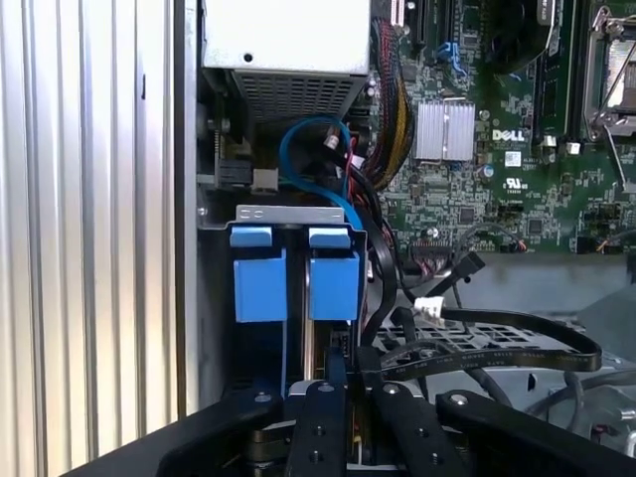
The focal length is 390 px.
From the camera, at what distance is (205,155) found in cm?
16.1

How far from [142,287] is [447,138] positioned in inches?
10.25

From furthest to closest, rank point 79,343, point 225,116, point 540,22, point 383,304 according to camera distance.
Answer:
point 79,343 → point 540,22 → point 383,304 → point 225,116

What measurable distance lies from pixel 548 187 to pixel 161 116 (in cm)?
30.7

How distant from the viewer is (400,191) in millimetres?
298

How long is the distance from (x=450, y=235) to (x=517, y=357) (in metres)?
0.14

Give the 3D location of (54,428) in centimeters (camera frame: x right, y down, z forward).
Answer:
(-21.1, 14.9, 31.0)

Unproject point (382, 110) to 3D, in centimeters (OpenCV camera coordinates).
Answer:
(3.6, -7.5, 22.2)

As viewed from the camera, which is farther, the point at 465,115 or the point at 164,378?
the point at 164,378

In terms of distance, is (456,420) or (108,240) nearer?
(456,420)

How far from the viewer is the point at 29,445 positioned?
0.31 meters

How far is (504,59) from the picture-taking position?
25.8 cm

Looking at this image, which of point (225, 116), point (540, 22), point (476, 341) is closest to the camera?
point (225, 116)

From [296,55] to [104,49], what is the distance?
226 millimetres

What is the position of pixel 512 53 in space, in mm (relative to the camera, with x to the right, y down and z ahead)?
(124, -121, 249)

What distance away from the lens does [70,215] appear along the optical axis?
29.8 centimetres

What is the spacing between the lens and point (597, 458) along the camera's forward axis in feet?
0.26

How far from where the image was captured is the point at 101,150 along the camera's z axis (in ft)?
0.98

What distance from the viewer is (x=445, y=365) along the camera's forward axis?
0.580 ft

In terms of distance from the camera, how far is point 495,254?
0.32 meters

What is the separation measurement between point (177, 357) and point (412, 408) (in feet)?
0.30

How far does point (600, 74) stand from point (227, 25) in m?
0.30

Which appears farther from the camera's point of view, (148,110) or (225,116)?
(148,110)
